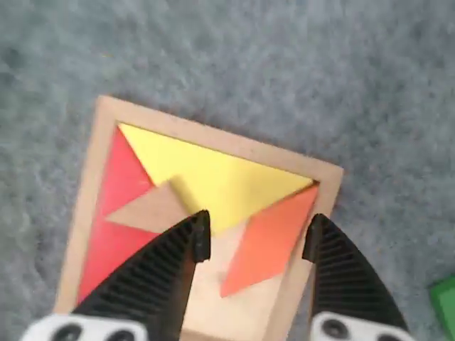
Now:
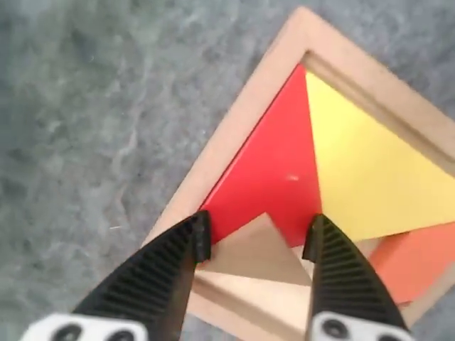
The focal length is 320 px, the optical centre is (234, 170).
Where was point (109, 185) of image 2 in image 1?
[21, 259]
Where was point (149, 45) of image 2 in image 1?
[16, 152]
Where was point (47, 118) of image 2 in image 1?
out of view
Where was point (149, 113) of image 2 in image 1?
[32, 197]
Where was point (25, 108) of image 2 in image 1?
out of view
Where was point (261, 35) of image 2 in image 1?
[90, 120]
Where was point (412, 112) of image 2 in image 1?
[212, 139]
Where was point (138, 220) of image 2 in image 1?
[52, 279]
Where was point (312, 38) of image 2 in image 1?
[117, 113]
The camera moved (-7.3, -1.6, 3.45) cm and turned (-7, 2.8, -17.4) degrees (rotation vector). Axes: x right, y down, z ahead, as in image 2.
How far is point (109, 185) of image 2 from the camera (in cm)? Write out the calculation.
In image 1: (21, 259)
Lens distortion: small
Corrected for the turn = (21, 259) rotated by (7, -2.8, 17.4) degrees = (-11, 150)
Disparity in x = -11 − 109 = -120 px
Pixels from centre = -11 − 234 = -245 px
Depth = (focal length × move right − pixels from centre × move ahead) / disparity = (320 × (-7.3) − (-245) × 3.45) / (-120) = (-2336 − (-845.25)) / (-120) = -1490.75 / (-120) = 12.4 cm
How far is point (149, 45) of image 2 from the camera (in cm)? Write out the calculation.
In image 1: (16, 152)
Lens distortion: small
Corrected for the turn = (16, 152) rotated by (7, -2.8, 17.4) degrees = (9, 40)
Disparity in x = 9 − 149 = -140 px
Pixels from centre = 9 − 234 = -225 px
Depth = (focal length × move right − pixels from centre × move ahead) / disparity = (320 × (-7.3) − (-225) × 3.45) / (-140) = (-2336 − (-776.25)) / (-140) = -1559.75 / (-140) = 11.1 cm
